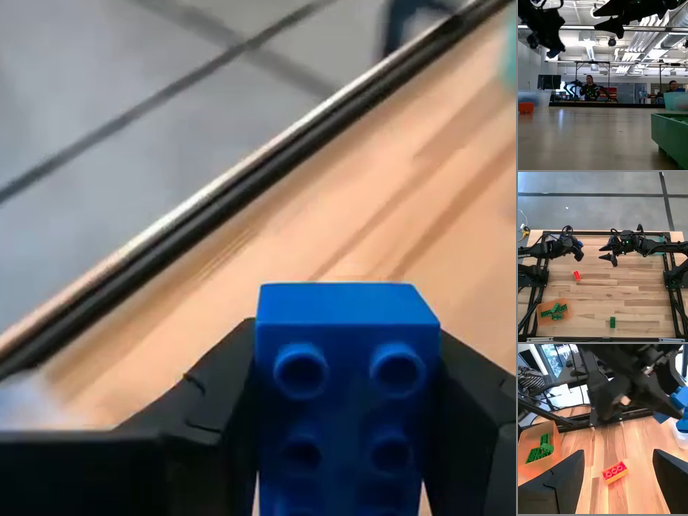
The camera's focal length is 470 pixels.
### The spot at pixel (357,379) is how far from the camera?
3.1 inches.

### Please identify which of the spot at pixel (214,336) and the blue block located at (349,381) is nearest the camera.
The blue block located at (349,381).

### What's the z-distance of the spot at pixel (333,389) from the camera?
3.1 inches.

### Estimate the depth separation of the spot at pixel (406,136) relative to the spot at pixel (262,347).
13.7 inches.

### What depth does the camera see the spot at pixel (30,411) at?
10.9 inches.

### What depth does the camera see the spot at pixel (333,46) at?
83.1 inches.

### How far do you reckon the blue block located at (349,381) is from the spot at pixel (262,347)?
0.6 inches.

